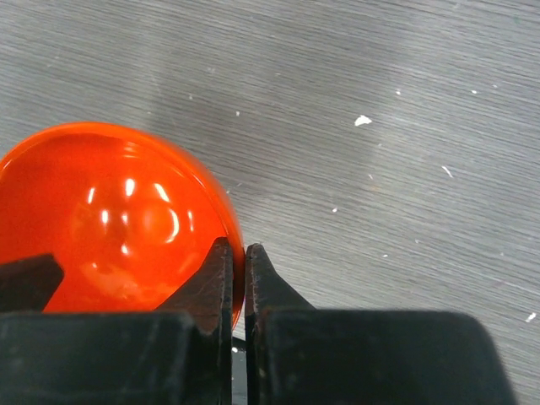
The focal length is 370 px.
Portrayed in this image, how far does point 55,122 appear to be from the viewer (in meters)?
0.264

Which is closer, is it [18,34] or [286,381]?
[286,381]

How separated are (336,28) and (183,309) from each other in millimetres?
209

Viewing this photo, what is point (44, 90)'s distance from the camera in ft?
0.845

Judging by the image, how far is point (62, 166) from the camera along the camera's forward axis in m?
0.144

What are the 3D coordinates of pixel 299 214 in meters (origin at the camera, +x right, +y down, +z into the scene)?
(0.020, 0.009, 0.263)

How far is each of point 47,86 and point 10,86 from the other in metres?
0.031

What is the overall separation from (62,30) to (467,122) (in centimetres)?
27.7

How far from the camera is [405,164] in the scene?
247 millimetres

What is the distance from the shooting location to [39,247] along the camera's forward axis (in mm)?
155

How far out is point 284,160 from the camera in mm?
254

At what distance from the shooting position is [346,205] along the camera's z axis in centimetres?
25.8

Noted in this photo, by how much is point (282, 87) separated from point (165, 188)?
122mm

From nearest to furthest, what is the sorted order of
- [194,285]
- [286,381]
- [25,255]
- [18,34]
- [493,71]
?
1. [286,381]
2. [194,285]
3. [25,255]
4. [493,71]
5. [18,34]

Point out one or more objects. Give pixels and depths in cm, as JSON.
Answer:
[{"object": "held orange bowl", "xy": [106, 211], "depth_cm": 16.1}]

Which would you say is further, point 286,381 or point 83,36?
point 83,36

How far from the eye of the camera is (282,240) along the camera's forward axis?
270mm

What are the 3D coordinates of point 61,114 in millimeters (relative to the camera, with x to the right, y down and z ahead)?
(-155, -65, 261)
